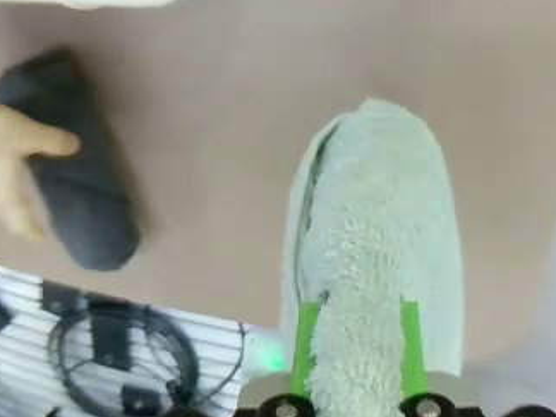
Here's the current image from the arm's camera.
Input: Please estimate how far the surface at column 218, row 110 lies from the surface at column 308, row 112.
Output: 8.1 cm
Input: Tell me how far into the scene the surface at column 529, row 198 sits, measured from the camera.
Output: 52.9 cm
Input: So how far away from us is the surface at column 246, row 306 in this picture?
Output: 63.6 cm
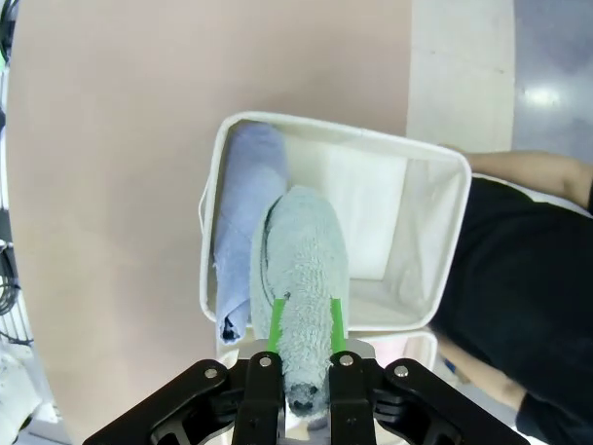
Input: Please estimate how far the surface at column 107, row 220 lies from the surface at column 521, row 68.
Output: 189.4 cm
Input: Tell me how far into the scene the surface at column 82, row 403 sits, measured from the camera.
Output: 50.3 cm
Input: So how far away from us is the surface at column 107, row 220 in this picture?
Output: 44.4 cm
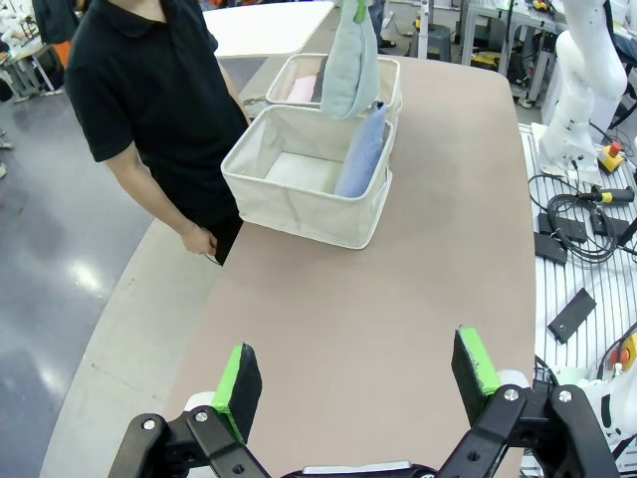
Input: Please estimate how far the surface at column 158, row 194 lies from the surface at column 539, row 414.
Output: 85.4 cm
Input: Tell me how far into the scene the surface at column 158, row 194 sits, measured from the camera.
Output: 79.4 cm
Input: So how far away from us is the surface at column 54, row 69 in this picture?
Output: 336.5 cm
